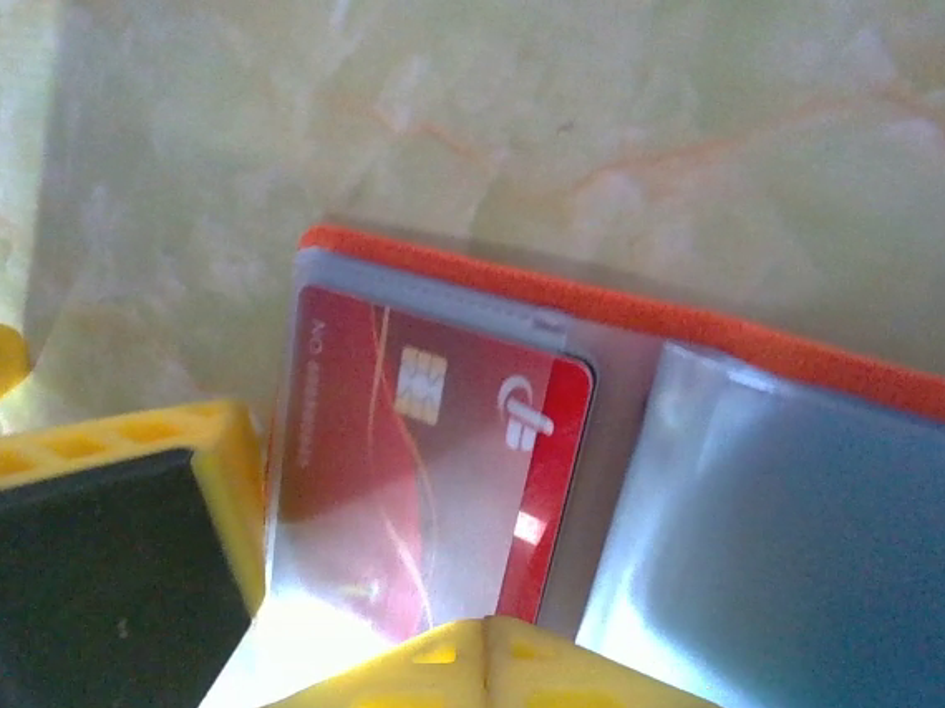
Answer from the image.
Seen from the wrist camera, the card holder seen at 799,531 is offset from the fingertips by 41 mm right.
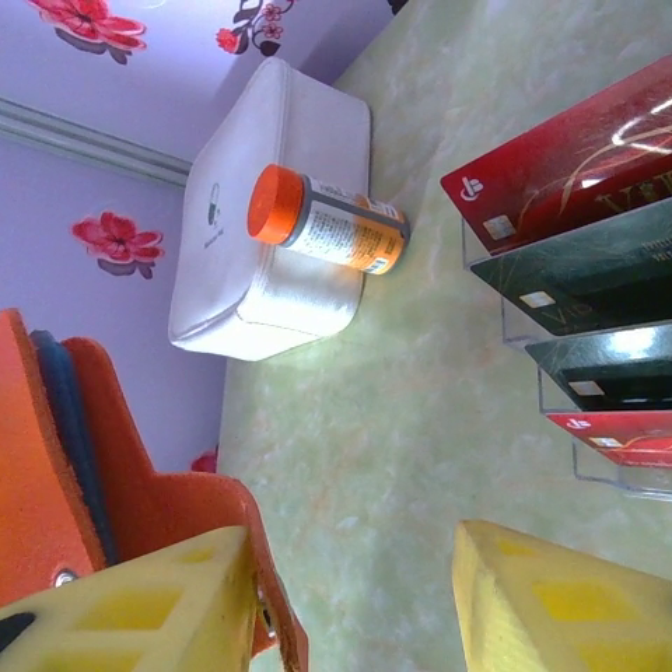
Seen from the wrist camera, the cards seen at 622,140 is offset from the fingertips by 75 mm right.
